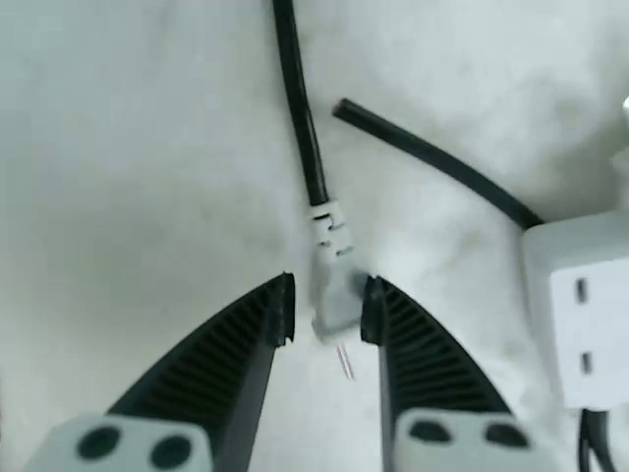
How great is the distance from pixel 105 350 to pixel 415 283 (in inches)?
3.77

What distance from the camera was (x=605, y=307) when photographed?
0.100m

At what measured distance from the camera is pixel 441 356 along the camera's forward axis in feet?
0.312

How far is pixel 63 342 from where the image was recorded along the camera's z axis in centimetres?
13.5

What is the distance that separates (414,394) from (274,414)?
0.074 metres

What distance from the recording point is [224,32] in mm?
99

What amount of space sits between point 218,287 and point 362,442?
0.074 meters

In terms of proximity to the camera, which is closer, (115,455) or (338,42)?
(115,455)

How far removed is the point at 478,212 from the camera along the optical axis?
116 mm

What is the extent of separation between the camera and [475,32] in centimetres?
9.8

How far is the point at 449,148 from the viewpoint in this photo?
10.9 centimetres

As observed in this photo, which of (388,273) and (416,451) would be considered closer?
(416,451)

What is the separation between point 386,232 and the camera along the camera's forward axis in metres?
0.119

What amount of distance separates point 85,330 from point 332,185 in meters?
0.087

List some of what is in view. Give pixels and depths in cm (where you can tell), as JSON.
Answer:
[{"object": "white outlet socket", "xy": [579, 316], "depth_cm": 10.2}, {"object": "white two-prong plug", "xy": [335, 285], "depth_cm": 12.5}, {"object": "black cord", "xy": [299, 118]}, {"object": "prongs", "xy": [343, 362], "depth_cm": 13.7}]

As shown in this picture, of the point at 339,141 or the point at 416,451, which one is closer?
the point at 416,451

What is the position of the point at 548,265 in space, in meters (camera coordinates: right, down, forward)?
(0.050, 0.006, 0.100)

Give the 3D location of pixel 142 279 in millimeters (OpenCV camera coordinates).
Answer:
(-52, 12, 126)
